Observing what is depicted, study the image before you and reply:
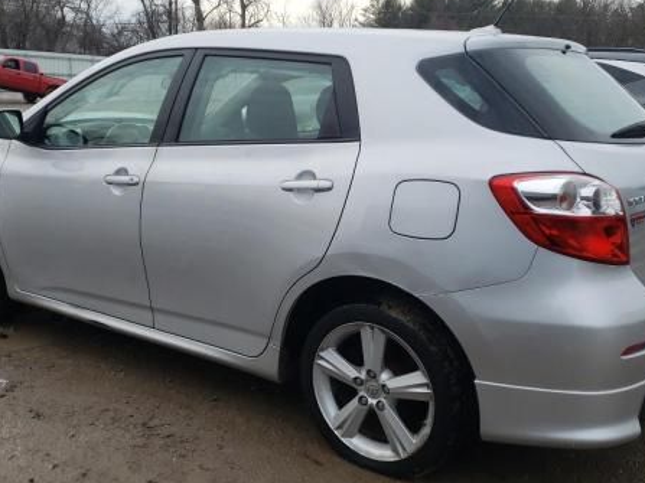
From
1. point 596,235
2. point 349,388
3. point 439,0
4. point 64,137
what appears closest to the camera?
point 596,235

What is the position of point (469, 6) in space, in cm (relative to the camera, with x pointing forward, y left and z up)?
(4962, -943, 1510)

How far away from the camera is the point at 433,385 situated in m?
2.67

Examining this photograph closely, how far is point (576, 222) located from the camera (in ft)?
7.98

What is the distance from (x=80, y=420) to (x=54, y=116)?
1.61 m

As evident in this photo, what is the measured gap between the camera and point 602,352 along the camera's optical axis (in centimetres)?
241

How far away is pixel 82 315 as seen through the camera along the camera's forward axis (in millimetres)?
3796

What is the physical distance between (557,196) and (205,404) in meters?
1.92

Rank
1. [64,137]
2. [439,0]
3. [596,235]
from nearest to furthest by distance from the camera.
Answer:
[596,235]
[64,137]
[439,0]

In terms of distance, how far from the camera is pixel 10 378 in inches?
148

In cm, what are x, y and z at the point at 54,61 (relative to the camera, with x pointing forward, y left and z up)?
(3977, 1409, 947)

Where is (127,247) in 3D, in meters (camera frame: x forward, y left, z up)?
(3.45, 0.89, -0.03)

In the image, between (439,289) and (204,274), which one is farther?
(204,274)

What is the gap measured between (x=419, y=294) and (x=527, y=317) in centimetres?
37

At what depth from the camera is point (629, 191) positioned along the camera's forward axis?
2548mm

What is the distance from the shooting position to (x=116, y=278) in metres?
3.58

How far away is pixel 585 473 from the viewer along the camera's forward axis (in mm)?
3026

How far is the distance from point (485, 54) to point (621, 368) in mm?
1211

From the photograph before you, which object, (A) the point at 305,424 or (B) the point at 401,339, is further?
(A) the point at 305,424

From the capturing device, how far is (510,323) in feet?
8.09

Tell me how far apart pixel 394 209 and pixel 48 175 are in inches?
79.0

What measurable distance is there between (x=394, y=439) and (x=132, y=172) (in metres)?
1.66
